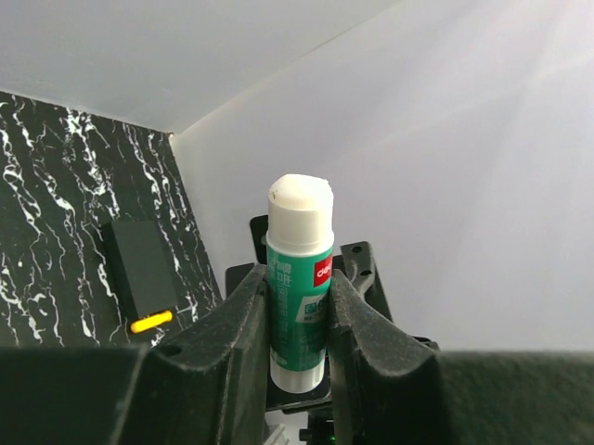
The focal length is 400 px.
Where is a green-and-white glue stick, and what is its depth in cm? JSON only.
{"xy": [300, 241], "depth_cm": 10.7}
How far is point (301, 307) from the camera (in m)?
0.119
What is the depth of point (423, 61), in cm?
75.2
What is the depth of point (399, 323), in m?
0.782
